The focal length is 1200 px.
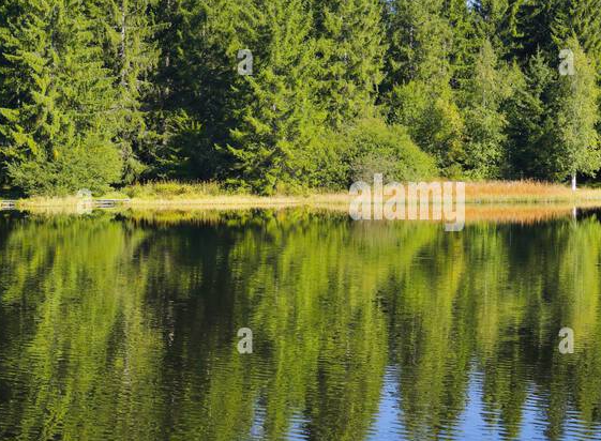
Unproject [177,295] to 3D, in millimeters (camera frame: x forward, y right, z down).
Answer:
(37085, -3733, 2313)

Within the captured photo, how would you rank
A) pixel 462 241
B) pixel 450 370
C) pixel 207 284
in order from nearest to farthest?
pixel 450 370 < pixel 207 284 < pixel 462 241

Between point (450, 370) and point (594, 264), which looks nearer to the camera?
point (450, 370)

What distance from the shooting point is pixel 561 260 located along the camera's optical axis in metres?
46.9

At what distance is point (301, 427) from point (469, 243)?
118 ft

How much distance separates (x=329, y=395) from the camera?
23365mm

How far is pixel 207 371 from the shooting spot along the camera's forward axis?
25478 millimetres

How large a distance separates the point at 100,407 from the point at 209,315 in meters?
11.2

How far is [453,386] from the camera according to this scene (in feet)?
78.6

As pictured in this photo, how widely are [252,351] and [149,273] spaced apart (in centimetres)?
1594

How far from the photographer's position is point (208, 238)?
58.6 m

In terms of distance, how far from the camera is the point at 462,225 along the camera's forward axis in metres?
69.6

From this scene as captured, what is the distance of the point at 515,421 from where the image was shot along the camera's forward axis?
20.9 metres

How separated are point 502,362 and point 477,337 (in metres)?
3.23

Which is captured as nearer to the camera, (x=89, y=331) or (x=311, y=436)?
(x=311, y=436)

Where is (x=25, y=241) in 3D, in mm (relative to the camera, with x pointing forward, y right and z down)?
(56360, -12542, 980)

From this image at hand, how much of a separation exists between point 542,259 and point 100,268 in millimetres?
17220

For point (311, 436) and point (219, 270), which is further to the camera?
point (219, 270)

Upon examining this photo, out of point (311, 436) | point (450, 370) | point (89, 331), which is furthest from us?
point (89, 331)

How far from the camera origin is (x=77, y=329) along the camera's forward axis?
3141 cm

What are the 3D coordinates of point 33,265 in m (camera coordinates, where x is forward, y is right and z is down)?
(45.46, -9.81, 1.70)

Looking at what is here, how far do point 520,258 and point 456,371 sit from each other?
23.6m

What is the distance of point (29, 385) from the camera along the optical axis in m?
24.5
